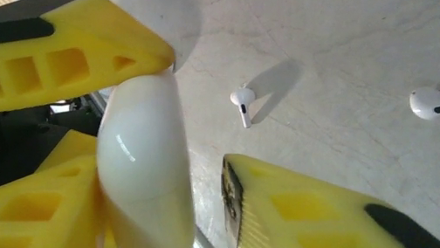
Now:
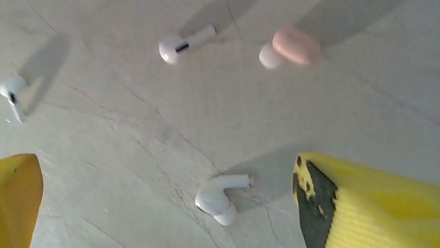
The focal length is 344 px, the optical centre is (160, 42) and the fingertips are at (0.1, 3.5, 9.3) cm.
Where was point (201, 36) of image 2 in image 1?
out of view
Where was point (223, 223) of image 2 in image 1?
out of view
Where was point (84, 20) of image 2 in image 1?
[319, 51]
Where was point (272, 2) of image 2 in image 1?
out of view
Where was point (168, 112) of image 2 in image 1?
[410, 164]
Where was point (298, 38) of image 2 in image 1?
out of view
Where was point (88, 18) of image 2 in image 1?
[325, 50]
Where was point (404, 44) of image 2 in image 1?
out of view
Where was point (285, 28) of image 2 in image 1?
out of view
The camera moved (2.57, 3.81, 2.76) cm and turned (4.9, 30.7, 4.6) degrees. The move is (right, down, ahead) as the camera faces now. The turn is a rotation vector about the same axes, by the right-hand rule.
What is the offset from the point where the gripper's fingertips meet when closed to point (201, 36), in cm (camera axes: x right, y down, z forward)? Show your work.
Same point in image 1: out of view, so can't triangulate
Depth: about 18.1 cm
Right of the camera = (x - centre x) * depth / focal length = (201 - 160) * 18.1 / 344 = 2.2 cm
Down from the camera = (y - centre y) * depth / focal length = (36 - 42) * 18.1 / 344 = -0.3 cm
Offset = (right, down, depth) - fingertips = (2.2, -0.3, 18.1) - (0.1, 3.5, 9.3) = (2.1, -3.8, 8.8) cm
Between the fingers? no
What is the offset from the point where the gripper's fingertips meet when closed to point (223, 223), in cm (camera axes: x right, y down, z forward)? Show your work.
Same point in image 1: out of view, so can't triangulate
Depth: about 17.8 cm
Right of the camera = (x - centre x) * depth / focal length = (223 - 160) * 17.8 / 344 = 3.3 cm
Down from the camera = (y - centre y) * depth / focal length = (223 - 42) * 17.8 / 344 = 9.4 cm
Offset = (right, down, depth) - fingertips = (3.3, 9.4, 17.8) - (0.1, 3.5, 9.3) = (3.2, 5.9, 8.5) cm
Between the fingers? no
